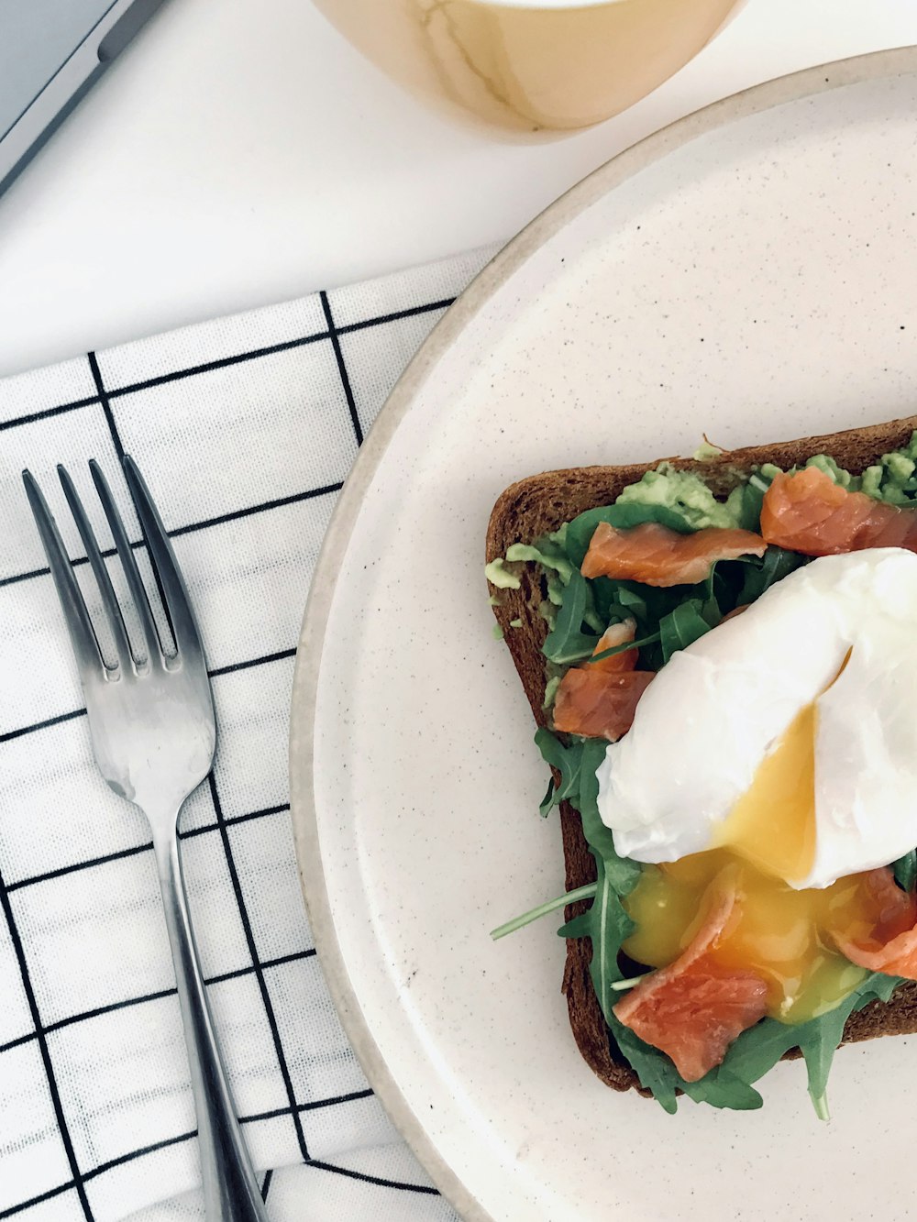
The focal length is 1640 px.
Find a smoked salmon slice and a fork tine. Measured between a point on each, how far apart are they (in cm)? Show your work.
Smoked salmon slice: pixel (697, 1000), depth ≈ 32.2 cm
Fork tine: pixel (66, 586), depth ≈ 33.1 cm
Gap in the image plane ≈ 15.0 cm
Depth gap = 33.1 − 32.2 = 0.9 cm
Distance = √(gap in the image plane² + depth gap²) = √(15.0² + 0.9²) = 15.0 cm
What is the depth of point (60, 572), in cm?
33.0
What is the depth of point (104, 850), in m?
0.340
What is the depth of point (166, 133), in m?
0.335
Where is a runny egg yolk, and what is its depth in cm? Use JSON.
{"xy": [763, 892], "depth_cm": 31.8}
